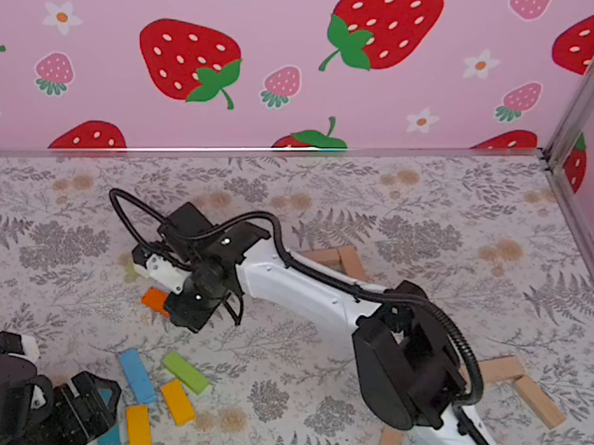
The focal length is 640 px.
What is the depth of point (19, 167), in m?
1.214
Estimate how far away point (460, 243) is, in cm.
110.0
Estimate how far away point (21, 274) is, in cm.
106.0
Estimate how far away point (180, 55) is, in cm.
111.5
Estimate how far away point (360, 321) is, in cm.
63.1
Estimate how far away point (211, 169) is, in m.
1.214
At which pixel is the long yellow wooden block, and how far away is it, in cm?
(138, 419), 89.8 cm
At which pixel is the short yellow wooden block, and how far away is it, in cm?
(183, 412), 90.4 cm
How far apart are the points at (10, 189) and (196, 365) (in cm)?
49.5
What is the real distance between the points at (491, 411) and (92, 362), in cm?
58.3
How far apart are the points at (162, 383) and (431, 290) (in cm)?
45.6
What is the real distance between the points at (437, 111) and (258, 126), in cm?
33.9
